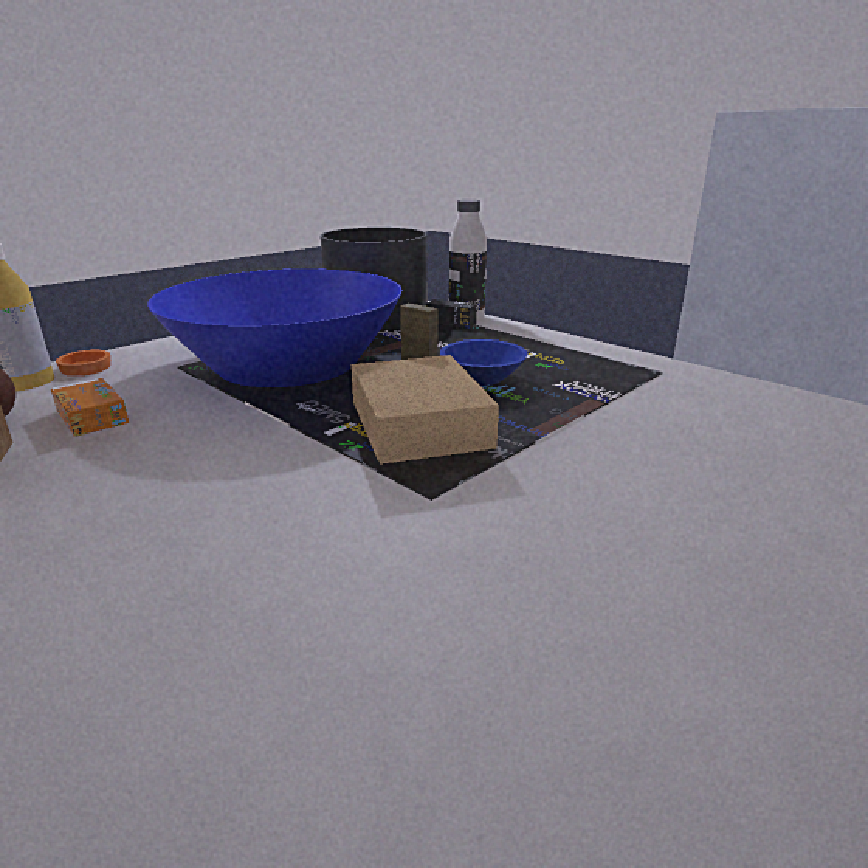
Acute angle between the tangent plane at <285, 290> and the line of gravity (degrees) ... 33
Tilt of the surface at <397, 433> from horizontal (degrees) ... 90
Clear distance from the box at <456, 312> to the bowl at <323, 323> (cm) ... 10
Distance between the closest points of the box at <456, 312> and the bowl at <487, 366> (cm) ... 14
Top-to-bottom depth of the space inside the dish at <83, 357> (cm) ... 1
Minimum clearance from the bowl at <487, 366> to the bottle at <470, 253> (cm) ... 18
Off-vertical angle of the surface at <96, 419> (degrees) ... 0
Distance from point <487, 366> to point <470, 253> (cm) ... 27
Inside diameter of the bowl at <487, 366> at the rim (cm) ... 8
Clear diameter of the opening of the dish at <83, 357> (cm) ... 4
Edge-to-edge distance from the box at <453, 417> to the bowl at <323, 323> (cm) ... 3
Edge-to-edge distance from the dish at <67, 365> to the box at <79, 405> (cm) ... 8
